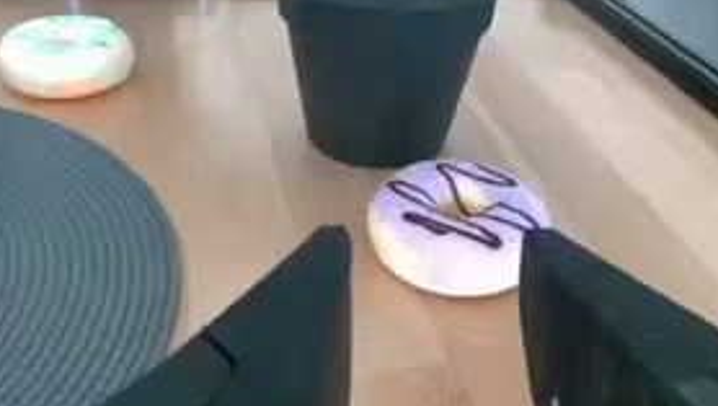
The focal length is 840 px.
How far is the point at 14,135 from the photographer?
46.6cm

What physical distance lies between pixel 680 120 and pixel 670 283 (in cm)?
17.6

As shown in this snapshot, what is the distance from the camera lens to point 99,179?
0.435 m

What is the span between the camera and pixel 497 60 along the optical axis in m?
0.593

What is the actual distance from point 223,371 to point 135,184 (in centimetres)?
37.9

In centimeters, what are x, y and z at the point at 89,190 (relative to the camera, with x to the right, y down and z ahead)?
(-13.7, -0.7, 42.5)

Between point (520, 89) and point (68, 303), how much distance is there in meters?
0.328

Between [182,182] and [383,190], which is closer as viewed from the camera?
[383,190]

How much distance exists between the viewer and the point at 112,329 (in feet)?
1.116

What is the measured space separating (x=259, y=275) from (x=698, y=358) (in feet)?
1.032

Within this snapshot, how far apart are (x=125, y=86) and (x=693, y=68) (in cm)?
38.0

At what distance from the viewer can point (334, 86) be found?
0.433 meters

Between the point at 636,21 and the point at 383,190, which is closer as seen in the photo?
the point at 383,190

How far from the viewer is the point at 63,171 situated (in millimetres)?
438

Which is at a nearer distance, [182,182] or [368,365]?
[368,365]

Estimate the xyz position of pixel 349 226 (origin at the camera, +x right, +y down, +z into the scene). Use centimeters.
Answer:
(-0.5, 1.1, 41.3)

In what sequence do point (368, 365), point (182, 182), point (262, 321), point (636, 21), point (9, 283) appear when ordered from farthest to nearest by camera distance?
point (636, 21)
point (182, 182)
point (9, 283)
point (368, 365)
point (262, 321)

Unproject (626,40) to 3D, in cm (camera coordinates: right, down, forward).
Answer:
(20.5, -12.5, 63.8)

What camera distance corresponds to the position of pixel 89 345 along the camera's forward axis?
0.332 metres

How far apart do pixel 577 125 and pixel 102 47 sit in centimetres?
30.3

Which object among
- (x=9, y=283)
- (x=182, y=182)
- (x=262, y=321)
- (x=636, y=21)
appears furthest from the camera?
(x=636, y=21)

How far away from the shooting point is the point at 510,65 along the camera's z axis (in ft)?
1.933

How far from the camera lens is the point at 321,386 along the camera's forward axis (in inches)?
3.23
